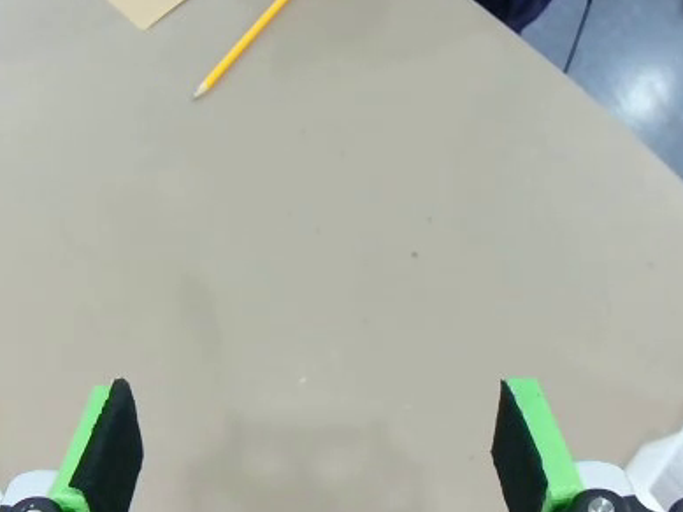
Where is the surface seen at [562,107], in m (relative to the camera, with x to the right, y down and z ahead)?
(0.203, -0.133, 0.549)

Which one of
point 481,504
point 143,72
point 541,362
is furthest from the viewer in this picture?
point 143,72

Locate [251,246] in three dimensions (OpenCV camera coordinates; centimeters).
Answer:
(-6.9, -0.7, 48.7)

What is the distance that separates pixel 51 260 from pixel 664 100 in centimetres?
170.6

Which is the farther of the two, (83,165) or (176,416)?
(83,165)

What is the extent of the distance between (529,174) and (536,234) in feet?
0.18

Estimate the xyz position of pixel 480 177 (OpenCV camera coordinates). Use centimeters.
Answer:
(11.5, -6.4, 51.9)

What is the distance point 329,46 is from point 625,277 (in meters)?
0.33

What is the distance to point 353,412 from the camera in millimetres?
453

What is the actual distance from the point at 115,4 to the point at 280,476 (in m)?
0.45

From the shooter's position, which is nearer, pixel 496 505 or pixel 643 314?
pixel 496 505

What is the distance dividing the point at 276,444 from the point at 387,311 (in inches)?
5.06

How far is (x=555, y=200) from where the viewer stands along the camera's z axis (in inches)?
20.42

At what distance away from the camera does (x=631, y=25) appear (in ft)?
5.62

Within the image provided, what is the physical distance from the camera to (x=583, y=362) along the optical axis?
0.48 meters

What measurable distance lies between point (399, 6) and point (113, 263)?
35.0 centimetres

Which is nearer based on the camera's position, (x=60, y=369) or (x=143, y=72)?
(x=60, y=369)

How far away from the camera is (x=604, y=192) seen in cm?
52.6

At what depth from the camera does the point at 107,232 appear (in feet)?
1.58

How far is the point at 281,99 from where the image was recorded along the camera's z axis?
20.86 inches

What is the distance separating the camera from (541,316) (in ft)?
1.59

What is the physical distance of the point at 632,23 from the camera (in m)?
1.72

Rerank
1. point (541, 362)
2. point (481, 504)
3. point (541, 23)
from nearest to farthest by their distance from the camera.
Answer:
point (481, 504), point (541, 362), point (541, 23)
